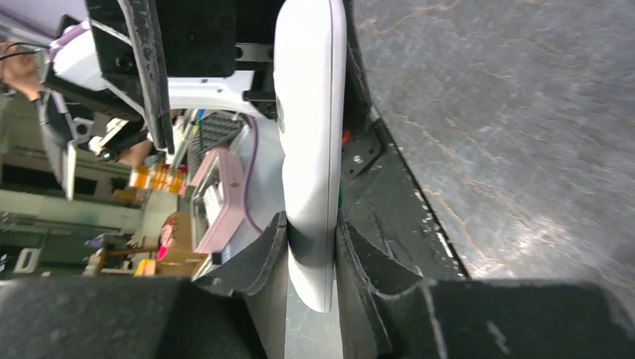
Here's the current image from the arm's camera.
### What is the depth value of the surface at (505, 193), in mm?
273

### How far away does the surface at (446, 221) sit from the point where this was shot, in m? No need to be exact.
0.31

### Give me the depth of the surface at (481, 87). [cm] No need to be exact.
31

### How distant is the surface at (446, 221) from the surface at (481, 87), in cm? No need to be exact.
13

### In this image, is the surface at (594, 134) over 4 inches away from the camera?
Yes

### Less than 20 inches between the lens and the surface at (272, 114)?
Yes

